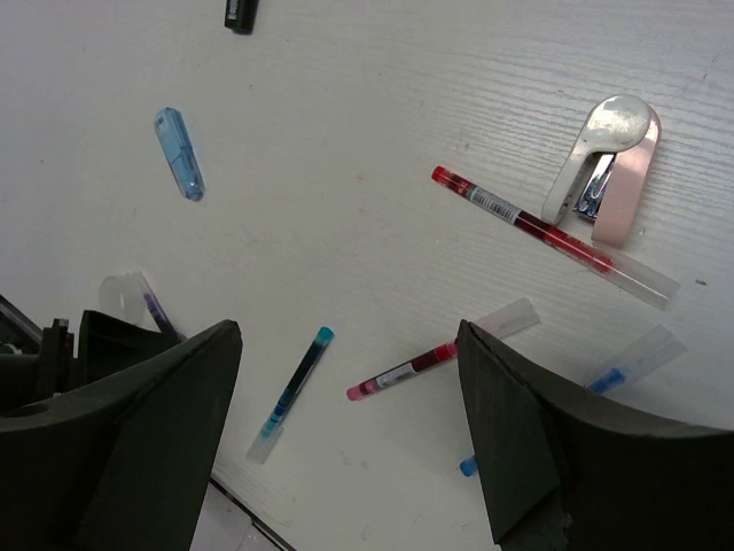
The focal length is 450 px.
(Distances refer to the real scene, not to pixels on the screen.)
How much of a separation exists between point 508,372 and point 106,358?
1.117ft

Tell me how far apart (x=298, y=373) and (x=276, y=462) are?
85 millimetres

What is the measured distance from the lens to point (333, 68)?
311mm

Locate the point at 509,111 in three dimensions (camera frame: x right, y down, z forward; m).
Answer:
(0.080, -0.096, 0.251)

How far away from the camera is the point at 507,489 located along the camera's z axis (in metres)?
0.098

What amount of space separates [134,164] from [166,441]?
0.420m

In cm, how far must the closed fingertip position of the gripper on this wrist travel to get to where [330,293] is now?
17.8

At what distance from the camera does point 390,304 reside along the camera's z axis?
30.1 centimetres

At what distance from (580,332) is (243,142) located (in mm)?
283

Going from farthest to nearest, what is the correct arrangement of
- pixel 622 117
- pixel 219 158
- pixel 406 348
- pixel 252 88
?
pixel 219 158
pixel 252 88
pixel 406 348
pixel 622 117

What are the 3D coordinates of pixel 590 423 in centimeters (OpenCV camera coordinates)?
(3.5, 2.2, 6.9)

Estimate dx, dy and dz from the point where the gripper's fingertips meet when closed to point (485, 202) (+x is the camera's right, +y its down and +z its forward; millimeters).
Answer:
(73, -62, 105)

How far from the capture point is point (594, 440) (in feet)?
0.200

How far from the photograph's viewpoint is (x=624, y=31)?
0.220 m

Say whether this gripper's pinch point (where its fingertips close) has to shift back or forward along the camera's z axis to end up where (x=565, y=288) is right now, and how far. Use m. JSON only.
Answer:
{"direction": "forward", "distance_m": 0.093}

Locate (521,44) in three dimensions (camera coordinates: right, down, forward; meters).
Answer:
(0.085, -0.131, 0.245)

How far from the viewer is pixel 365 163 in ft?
0.995

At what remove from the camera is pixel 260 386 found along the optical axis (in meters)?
0.371

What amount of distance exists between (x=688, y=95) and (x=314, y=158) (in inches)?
8.74

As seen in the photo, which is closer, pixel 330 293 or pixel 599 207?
pixel 599 207

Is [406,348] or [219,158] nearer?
[406,348]

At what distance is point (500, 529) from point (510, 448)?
0.023 meters

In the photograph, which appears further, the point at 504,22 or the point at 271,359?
the point at 271,359

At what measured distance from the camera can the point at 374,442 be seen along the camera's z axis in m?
0.315

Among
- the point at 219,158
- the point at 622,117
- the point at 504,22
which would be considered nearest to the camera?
the point at 622,117

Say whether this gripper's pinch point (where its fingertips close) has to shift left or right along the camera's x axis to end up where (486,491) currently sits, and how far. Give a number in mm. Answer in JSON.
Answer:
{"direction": "right", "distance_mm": 37}

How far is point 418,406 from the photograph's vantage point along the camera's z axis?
0.295 metres
